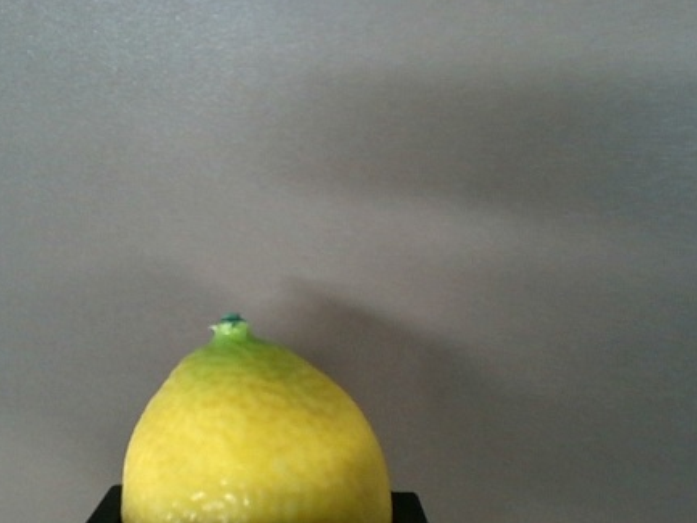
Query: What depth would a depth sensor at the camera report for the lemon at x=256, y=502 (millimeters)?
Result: 118
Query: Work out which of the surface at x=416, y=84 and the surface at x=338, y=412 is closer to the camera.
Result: surface at x=338, y=412
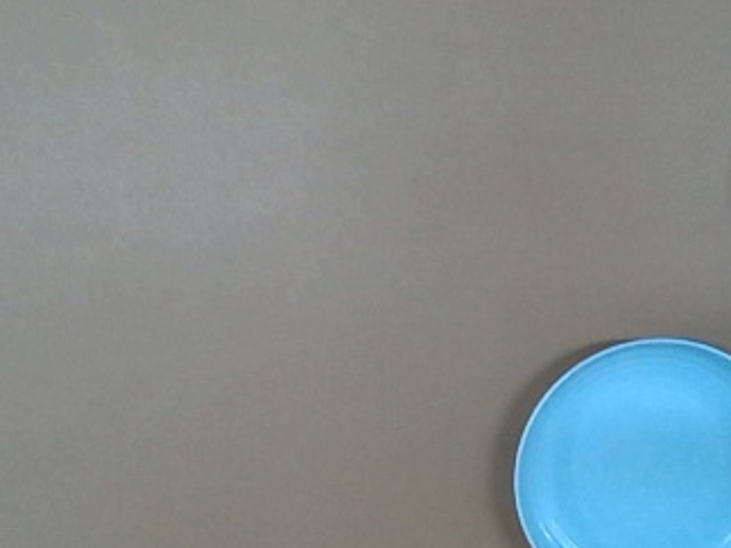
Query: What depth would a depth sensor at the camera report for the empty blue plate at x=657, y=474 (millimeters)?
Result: 600
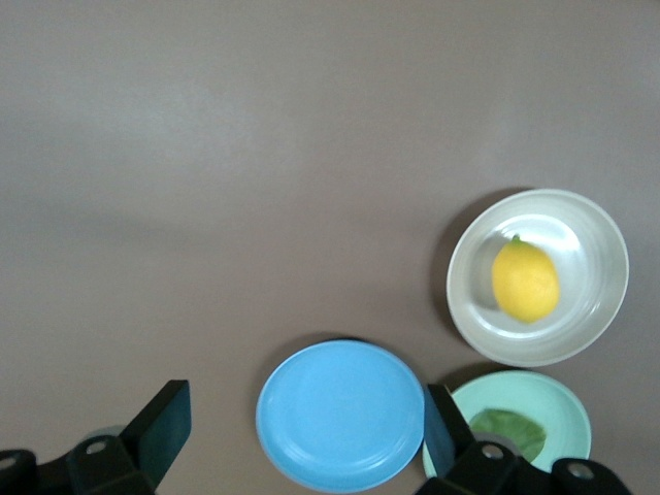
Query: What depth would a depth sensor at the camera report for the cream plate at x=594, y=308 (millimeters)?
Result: 446
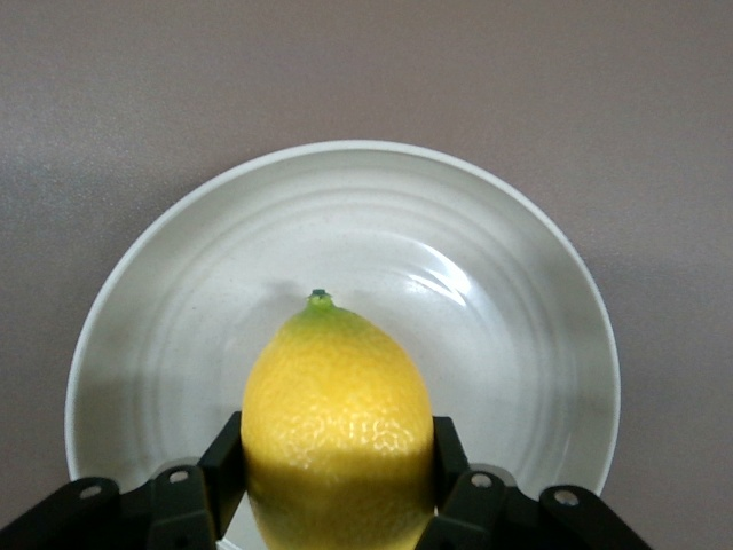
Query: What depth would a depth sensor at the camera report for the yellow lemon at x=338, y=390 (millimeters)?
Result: 126
